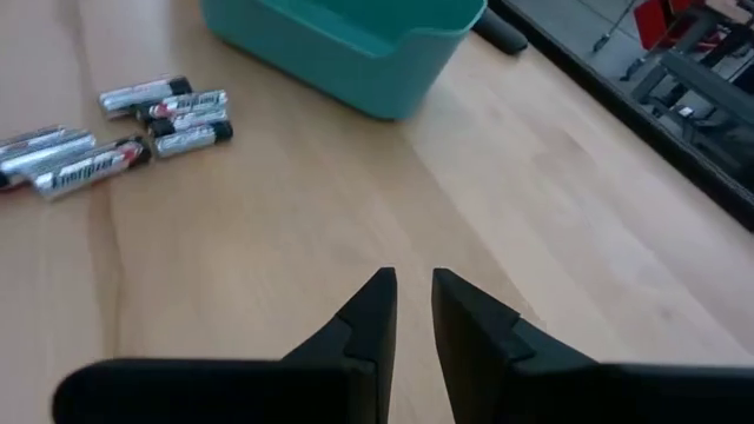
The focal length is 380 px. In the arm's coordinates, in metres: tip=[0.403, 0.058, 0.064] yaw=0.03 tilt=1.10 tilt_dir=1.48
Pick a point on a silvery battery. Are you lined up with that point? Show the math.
Silvery battery: at (85, 169)
Spot straight below the gripper: (361, 372)
Offset right in the picture: about -0.139 m
Offset up in the picture: about 0.073 m
Picture right, in the arm's axes = (cos(yaw), sin(yaw)) = (cos(0.03), sin(0.03)) = (1.000, 0.030)
Picture up, in the arm's axes = (-sin(yaw), cos(yaw)) = (-0.030, 1.000)
Move = offset right * picture right + offset up * picture up = -0.139 * (1.000, 0.030) + 0.073 * (-0.030, 1.000) = (-0.141, 0.069) m
Target = tip + move = (0.403, 0.058) + (-0.141, 0.069) = (0.262, 0.127) m
Length of the move = sqrt((-0.141)^2 + 0.069^2) = 0.157 m
Lined up (within 0.02 m)? 0.157 >= 0.02, so no
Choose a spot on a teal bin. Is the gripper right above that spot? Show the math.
Teal bin: at (378, 41)
Spot straight below the gripper: (361, 372)
Offset right in the picture: about 0.004 m
Offset up in the picture: about 0.307 m
Picture right, in the arm's axes = (cos(yaw), sin(yaw)) = (cos(0.03), sin(0.03)) = (1.000, 0.030)
Picture up, in the arm's axes = (-sin(yaw), cos(yaw)) = (-0.030, 1.000)
Move = offset right * picture right + offset up * picture up = 0.004 * (1.000, 0.030) + 0.307 * (-0.030, 1.000) = (-0.005, 0.307) m
Target = tip + move = (0.403, 0.058) + (-0.005, 0.307) = (0.398, 0.365) m
Length of the move = sqrt((-0.005)^2 + 0.307^2) = 0.307 m
Lined up (within 0.02 m)? 0.307 >= 0.02, so no
